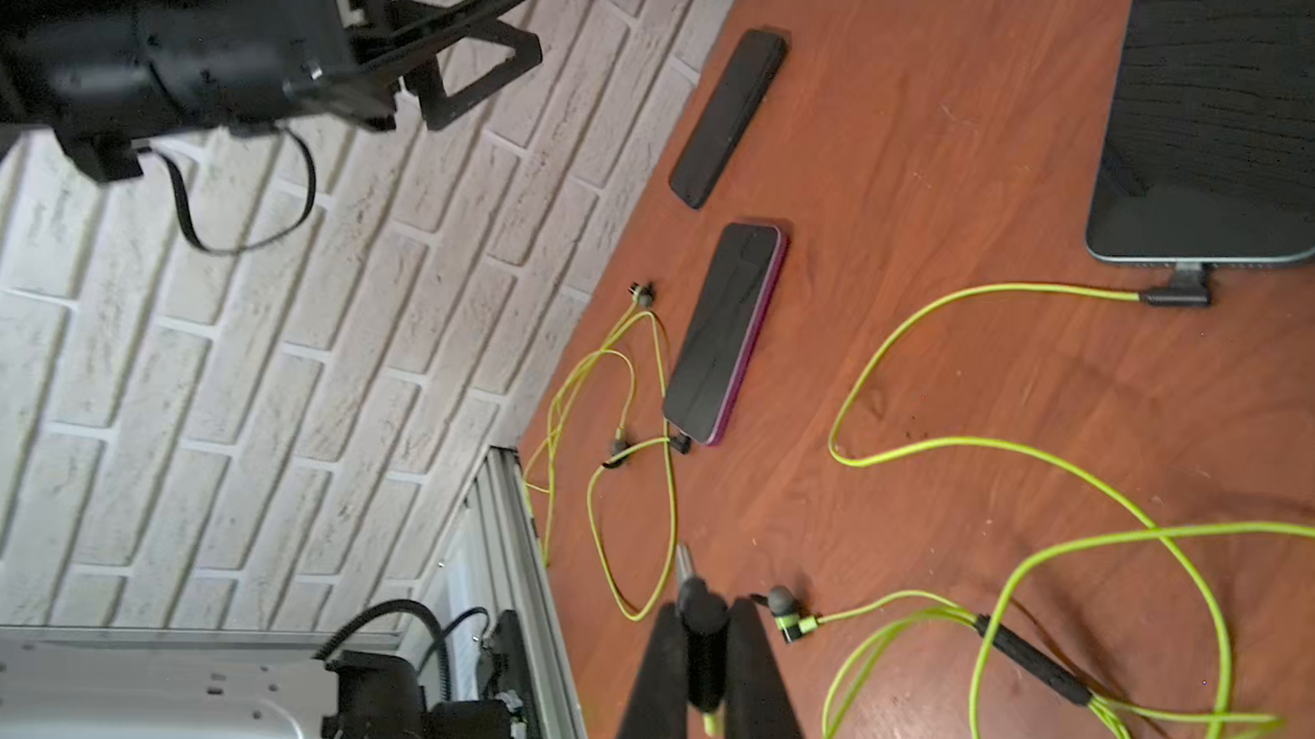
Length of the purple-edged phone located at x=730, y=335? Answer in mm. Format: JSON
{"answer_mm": 146}
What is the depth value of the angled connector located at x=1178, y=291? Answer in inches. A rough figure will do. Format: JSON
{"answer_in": 8}
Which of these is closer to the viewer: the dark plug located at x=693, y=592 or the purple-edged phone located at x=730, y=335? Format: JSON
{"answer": "dark plug"}
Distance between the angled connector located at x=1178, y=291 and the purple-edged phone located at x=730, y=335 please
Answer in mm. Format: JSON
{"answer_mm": 236}
